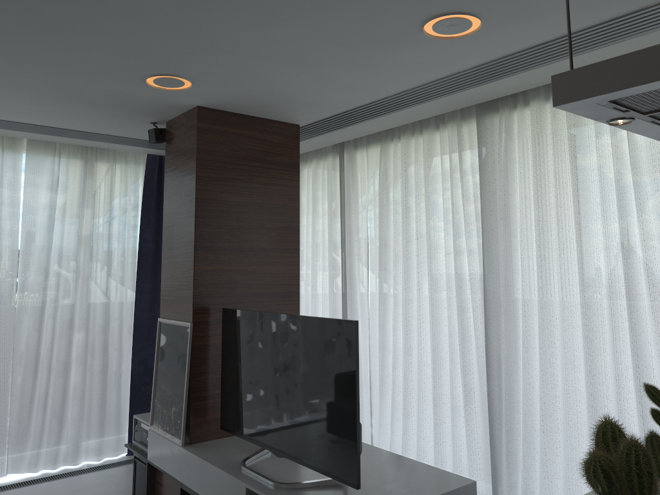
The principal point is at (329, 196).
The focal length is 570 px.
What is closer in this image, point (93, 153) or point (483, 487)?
point (483, 487)

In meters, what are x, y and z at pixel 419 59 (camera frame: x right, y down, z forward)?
(0.45, -0.69, 2.85)

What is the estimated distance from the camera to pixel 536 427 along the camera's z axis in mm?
3256

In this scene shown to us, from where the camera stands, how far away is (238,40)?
2593mm

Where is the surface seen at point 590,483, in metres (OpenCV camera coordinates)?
(0.60, 0.66, 1.30)

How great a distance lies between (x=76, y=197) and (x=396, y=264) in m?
2.67

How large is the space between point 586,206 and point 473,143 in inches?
35.1

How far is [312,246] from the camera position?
4.97 metres

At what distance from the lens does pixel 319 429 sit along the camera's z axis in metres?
2.64

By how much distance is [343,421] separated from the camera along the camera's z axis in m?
2.51

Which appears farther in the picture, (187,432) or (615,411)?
(187,432)

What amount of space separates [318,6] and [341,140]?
2.34 metres

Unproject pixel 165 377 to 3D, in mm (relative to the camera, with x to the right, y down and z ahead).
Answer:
(-1038, 1143, 3603)

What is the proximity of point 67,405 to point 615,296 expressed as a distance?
158 inches

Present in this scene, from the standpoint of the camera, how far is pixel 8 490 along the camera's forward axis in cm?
399

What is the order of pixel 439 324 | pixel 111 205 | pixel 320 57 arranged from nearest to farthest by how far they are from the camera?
pixel 320 57
pixel 439 324
pixel 111 205

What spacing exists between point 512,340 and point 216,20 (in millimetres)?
2429

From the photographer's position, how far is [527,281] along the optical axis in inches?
131

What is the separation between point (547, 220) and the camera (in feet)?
10.7

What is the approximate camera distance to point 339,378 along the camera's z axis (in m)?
2.55

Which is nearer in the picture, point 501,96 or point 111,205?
point 501,96

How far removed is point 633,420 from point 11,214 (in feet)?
14.3

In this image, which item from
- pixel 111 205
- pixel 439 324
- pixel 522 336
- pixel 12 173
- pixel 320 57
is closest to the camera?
pixel 320 57
